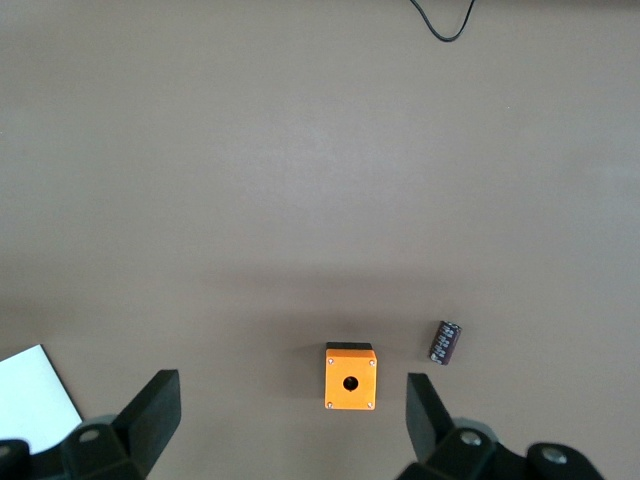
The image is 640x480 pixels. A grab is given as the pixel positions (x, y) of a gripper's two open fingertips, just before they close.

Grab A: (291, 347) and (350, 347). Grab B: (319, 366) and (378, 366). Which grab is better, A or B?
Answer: B

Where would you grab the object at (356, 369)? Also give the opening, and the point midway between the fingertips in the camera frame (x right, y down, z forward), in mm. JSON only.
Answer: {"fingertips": [[319, 373], [379, 375]], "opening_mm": 90, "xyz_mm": [40, 200, 579]}

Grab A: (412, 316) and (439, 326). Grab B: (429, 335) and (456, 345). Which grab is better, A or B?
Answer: B

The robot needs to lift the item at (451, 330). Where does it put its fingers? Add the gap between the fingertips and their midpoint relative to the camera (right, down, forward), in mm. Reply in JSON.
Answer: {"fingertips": [[423, 334], [461, 348]], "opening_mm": 64, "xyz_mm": [187, 156, 602]}

